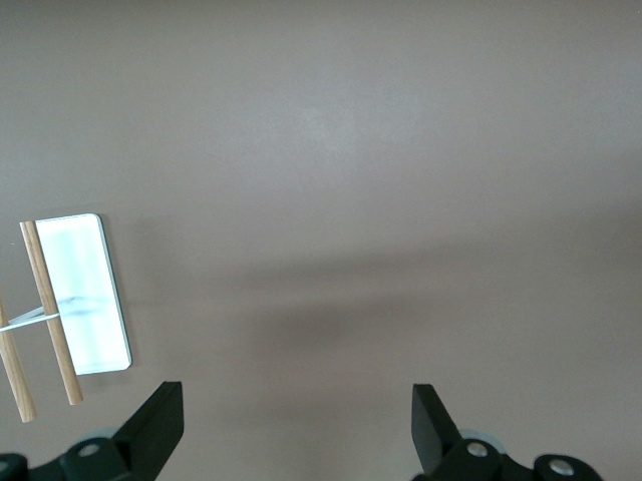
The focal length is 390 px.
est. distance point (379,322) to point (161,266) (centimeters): 33
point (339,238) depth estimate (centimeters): 56
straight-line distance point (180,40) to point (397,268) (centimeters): 44
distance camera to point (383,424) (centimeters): 60
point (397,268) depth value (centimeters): 56
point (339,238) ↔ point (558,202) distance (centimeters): 31
